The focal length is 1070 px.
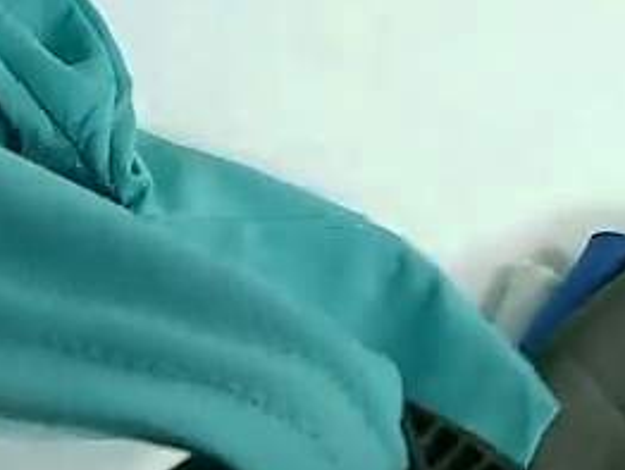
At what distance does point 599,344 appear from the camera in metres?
0.30

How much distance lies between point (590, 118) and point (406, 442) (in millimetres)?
296

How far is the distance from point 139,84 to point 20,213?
0.21 m

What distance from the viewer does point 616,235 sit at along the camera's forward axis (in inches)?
14.01

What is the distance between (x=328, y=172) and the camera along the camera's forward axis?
34.4cm

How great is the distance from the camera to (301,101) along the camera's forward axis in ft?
1.15

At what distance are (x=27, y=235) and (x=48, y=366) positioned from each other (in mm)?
16

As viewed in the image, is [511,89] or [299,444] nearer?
[299,444]

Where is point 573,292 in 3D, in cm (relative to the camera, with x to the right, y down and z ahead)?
(8.4, 1.8, 33.8)

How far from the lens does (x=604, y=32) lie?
0.42m

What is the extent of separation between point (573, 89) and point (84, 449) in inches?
8.79

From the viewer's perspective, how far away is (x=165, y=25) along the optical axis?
1.107ft

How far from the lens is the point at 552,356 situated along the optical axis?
0.982 ft

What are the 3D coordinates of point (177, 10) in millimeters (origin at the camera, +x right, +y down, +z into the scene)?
(-41, -69, 341)

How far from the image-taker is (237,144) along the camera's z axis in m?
0.33

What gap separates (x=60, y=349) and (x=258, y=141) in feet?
0.72

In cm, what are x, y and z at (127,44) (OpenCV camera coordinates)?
(-5.5, -5.7, 33.0)

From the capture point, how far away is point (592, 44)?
411mm

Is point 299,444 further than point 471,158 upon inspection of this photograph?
No

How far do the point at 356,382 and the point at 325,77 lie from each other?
9.49 inches

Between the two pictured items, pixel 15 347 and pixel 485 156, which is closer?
pixel 15 347
